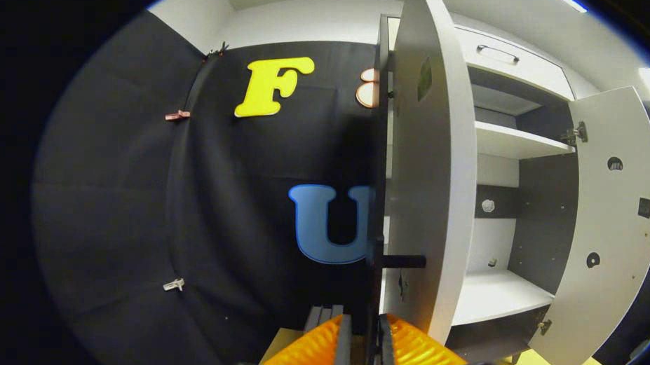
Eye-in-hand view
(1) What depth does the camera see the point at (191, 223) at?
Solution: 68.3 cm.
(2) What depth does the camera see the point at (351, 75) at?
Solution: 64.5 cm.
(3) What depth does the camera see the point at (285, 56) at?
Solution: 69.4 cm.
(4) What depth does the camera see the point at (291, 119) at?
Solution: 66.0 cm.
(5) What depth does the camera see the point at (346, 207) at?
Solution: 60.9 cm.
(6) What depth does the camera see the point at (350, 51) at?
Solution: 65.5 cm.
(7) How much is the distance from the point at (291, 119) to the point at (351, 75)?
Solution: 24.9 cm.
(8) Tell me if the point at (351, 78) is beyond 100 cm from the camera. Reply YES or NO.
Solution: NO.
